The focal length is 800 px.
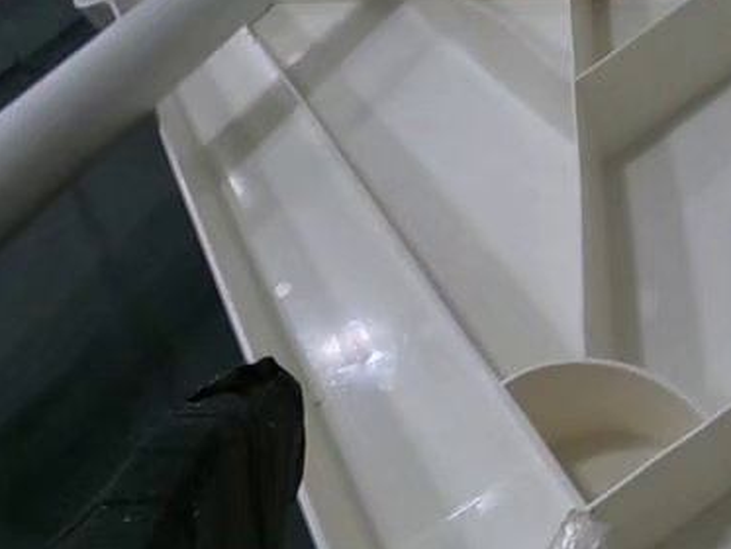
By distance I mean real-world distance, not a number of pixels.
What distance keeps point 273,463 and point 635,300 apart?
11.1 cm

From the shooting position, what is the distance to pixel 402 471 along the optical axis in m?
0.175

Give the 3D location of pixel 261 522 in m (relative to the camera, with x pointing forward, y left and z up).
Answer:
(0.090, 0.011, -0.028)

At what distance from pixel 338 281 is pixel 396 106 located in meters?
0.080

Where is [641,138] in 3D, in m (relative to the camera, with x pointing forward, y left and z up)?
(0.207, -0.074, 0.037)

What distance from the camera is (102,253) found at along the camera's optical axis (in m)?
0.373

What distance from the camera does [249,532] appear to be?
86 mm

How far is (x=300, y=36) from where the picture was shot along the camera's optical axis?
34.6 cm

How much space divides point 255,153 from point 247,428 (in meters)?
0.221

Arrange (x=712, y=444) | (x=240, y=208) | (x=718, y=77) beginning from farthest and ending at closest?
(x=240, y=208), (x=718, y=77), (x=712, y=444)

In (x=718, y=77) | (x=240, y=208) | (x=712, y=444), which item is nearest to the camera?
(x=712, y=444)

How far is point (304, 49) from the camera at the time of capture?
335 mm

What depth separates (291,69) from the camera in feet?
1.088

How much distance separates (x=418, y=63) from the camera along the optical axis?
0.288 m

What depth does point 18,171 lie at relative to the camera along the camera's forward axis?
255 mm

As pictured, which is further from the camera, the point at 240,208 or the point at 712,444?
the point at 240,208

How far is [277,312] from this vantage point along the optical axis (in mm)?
233

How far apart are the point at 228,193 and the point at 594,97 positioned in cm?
14.1

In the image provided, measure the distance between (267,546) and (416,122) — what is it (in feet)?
0.639

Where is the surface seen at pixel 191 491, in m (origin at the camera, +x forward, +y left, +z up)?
(0.073, 0.016, -0.020)

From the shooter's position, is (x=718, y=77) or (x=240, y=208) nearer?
(x=718, y=77)

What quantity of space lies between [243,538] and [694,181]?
0.493ft
